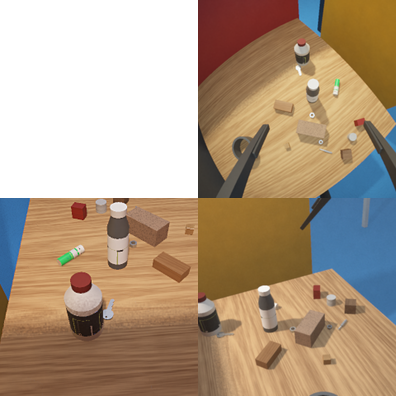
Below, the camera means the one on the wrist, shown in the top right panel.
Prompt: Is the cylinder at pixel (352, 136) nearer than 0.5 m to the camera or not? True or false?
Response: true

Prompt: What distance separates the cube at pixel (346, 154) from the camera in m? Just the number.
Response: 0.356

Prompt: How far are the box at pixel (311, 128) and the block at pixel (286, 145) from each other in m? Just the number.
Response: 0.106

